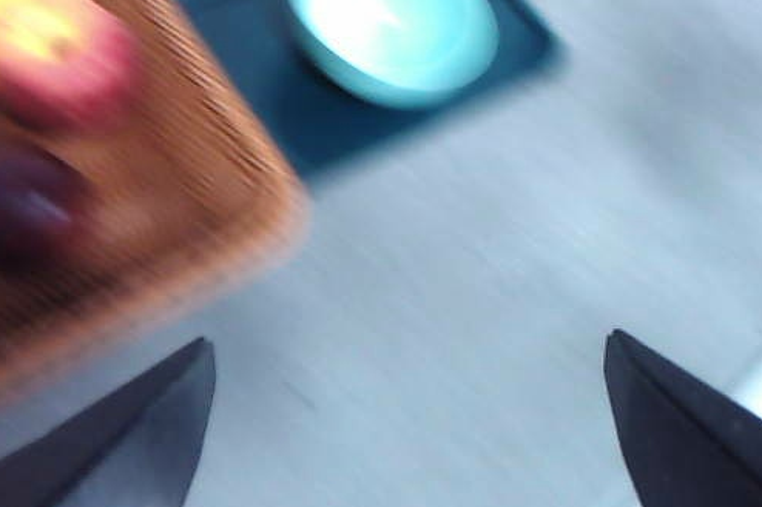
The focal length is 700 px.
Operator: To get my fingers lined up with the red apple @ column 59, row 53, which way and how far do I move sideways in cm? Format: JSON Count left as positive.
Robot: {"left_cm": 16.8}
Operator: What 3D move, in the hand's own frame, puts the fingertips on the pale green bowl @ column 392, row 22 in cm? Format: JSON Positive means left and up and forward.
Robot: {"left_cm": 1.5, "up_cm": 0.8, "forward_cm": 39.0}
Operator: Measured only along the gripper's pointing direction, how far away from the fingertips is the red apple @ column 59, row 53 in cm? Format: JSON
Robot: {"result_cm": 22.9}
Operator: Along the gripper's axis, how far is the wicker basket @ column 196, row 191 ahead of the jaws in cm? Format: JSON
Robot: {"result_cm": 25.4}
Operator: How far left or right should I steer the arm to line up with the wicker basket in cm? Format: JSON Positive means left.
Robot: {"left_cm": 11.9}
